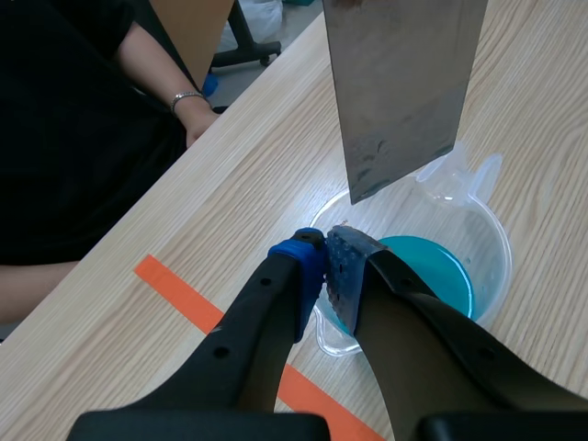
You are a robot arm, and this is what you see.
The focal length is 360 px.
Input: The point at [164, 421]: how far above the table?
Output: roughly 199 millimeters
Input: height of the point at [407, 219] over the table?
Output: roughly 47 millimeters
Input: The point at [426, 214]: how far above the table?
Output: roughly 54 millimeters
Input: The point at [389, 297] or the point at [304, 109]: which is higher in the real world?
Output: the point at [389, 297]
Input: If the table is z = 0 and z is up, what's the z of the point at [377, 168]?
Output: roughly 146 millimeters
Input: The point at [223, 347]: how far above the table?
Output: roughly 178 millimeters
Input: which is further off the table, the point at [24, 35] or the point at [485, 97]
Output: the point at [24, 35]
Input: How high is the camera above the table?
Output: roughly 242 millimeters
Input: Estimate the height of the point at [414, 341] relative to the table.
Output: roughly 158 millimeters
